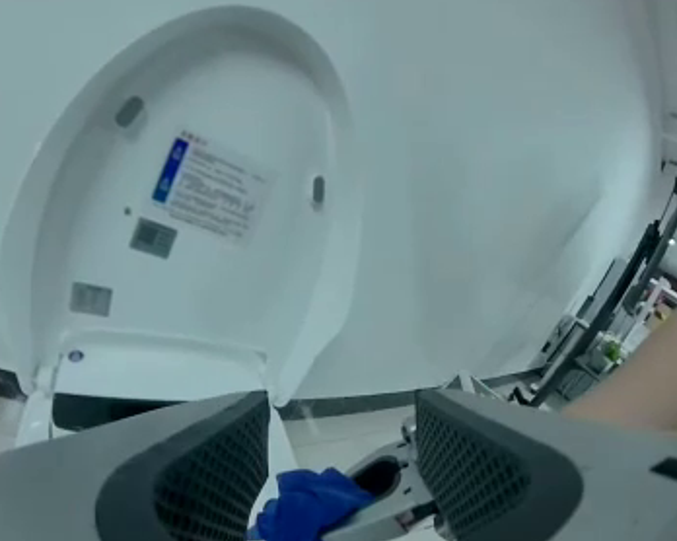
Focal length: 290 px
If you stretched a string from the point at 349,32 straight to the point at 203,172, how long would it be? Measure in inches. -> approx. 13.3 inches
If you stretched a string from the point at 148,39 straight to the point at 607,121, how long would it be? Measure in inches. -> approx. 72.0 inches
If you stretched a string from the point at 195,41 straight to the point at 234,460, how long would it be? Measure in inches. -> approx. 15.7 inches
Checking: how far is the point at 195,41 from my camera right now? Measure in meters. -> approx. 0.268 meters
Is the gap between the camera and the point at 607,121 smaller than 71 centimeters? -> no
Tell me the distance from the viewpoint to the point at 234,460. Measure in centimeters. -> approx. 9.0 centimeters
